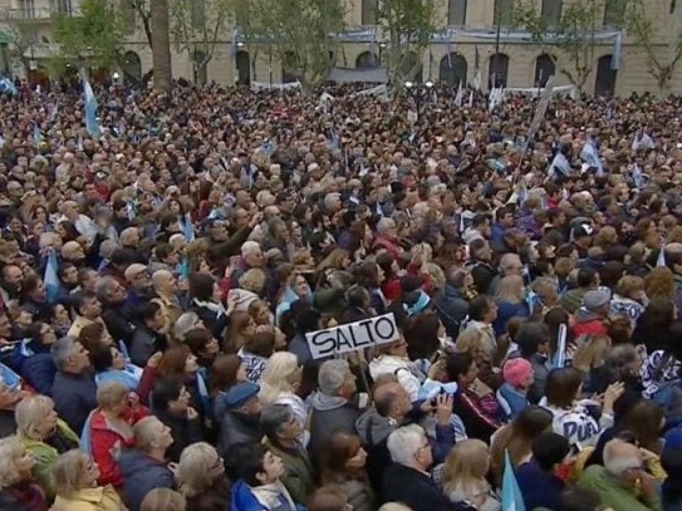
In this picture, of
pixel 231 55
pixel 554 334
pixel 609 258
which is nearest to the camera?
pixel 554 334

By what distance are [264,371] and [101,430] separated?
38.4 inches

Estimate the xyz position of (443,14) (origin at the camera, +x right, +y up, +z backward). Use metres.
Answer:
(5.90, 13.88, -44.77)

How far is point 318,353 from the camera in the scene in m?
4.32

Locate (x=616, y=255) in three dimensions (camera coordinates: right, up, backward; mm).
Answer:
(2390, 0, -6866)

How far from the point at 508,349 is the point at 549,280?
4.25ft

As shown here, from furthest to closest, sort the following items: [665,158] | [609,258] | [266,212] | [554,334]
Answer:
[665,158]
[266,212]
[609,258]
[554,334]

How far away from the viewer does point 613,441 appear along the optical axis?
3.43 meters

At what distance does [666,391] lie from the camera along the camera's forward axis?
4.28 m

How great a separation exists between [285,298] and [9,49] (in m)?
53.0

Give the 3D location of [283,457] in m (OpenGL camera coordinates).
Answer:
(-0.27, -0.93, -3.55)

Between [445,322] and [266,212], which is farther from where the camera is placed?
[266,212]

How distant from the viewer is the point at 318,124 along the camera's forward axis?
19.1 m

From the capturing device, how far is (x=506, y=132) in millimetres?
17659

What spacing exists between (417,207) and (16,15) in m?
52.4

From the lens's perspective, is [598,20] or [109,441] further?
[598,20]

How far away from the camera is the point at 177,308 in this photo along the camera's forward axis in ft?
18.5

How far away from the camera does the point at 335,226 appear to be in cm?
854

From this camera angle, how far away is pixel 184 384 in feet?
13.2

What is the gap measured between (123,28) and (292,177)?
108 feet

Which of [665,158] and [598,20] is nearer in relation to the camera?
[665,158]

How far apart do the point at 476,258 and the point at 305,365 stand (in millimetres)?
3064

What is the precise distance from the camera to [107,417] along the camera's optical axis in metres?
3.67
